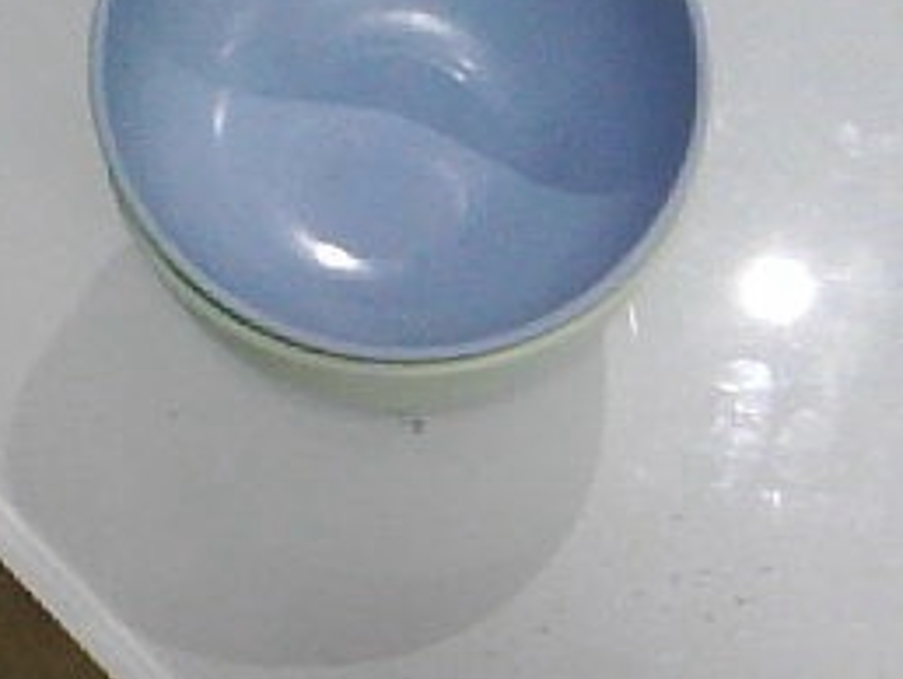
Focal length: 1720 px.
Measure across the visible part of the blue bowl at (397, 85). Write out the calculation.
Physical size ≈ 13.2 cm
Edges: (92, 77), (698, 77)
Size in the image = 698 − 92 = 606 px
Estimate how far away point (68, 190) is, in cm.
44.9
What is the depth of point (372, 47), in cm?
43.5
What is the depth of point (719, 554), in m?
0.397
